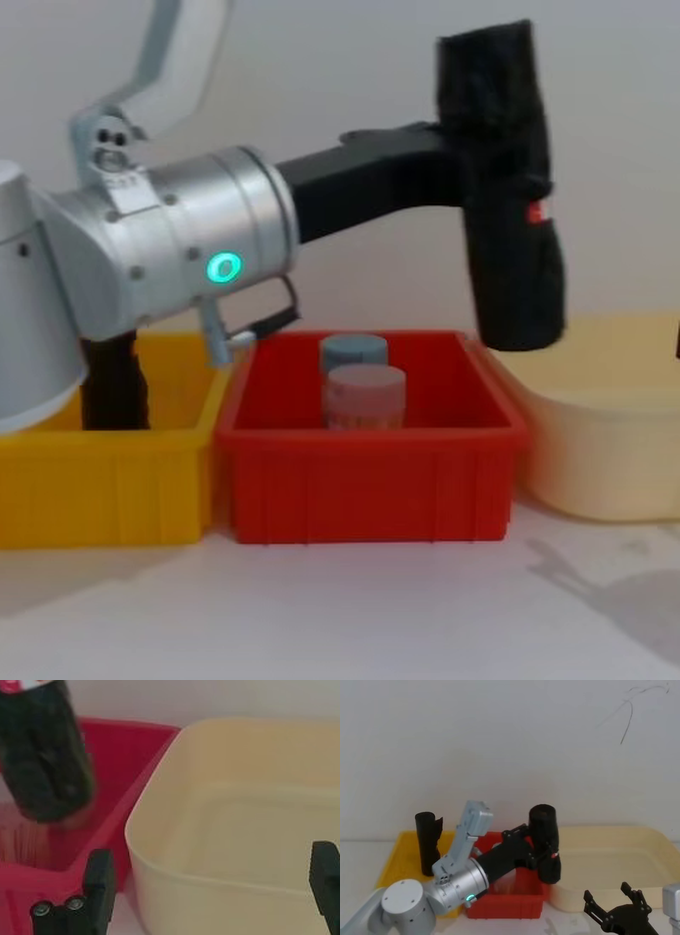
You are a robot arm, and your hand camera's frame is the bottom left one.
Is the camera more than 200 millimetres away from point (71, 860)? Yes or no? Yes
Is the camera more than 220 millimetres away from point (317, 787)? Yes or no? Yes
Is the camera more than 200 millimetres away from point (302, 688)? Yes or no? Yes
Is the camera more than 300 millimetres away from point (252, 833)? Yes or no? Yes
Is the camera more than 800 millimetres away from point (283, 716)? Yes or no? No
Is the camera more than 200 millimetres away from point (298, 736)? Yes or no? Yes
